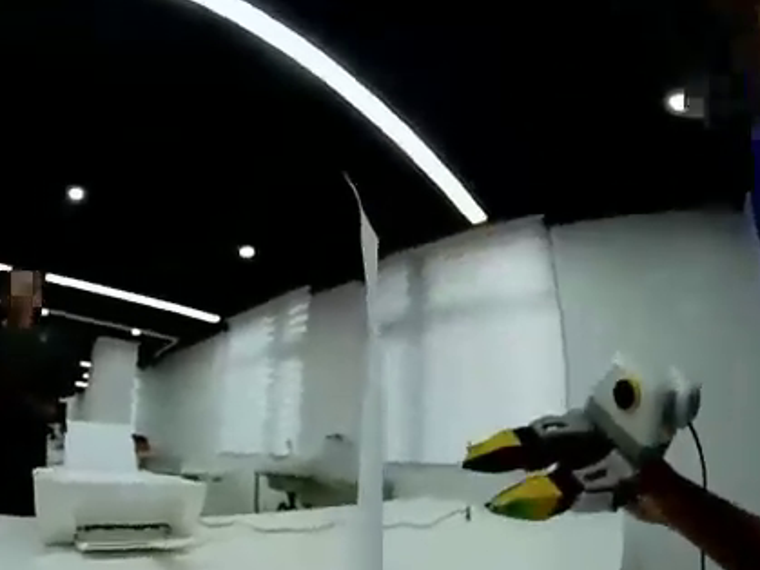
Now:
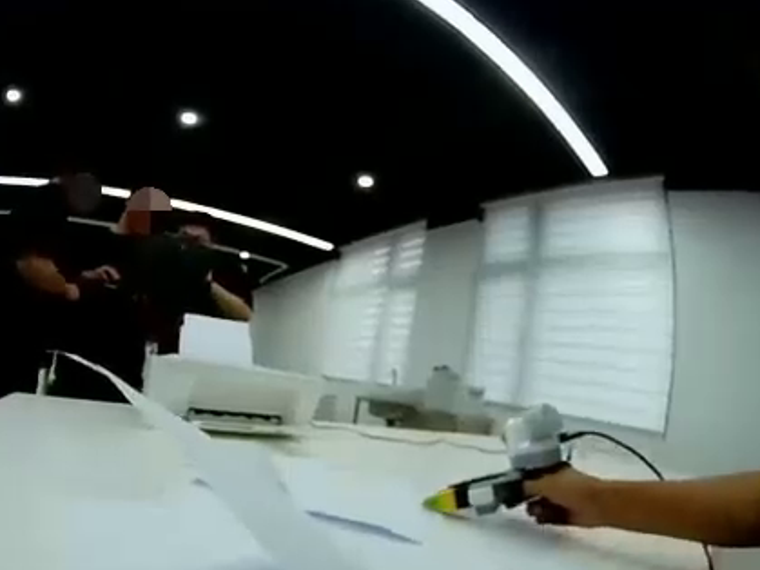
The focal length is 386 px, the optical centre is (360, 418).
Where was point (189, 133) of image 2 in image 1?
[76, 210]
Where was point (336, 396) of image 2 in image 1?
[234, 473]
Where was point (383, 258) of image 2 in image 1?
[271, 327]
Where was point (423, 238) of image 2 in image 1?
[308, 303]
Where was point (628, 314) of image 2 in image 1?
[517, 356]
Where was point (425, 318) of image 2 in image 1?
[315, 385]
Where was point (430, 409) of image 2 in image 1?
[328, 478]
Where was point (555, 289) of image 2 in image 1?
[443, 341]
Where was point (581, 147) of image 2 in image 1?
[458, 197]
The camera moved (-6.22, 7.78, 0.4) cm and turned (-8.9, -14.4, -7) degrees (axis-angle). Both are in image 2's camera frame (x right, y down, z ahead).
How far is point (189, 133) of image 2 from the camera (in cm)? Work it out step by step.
In image 1: (76, 210)
Lens distortion: too large to triangulate
Depth by eye: about 243.2 cm
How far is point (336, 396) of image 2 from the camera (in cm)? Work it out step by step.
In image 1: (234, 473)
Lens distortion: small
With the camera's turn undone = (234, 473) rotated by (8.9, 14.4, 7) degrees = (334, 402)
Shift in y = 402 - 396 = 6 px, too small to triangulate
Depth by eye: about 417.9 cm
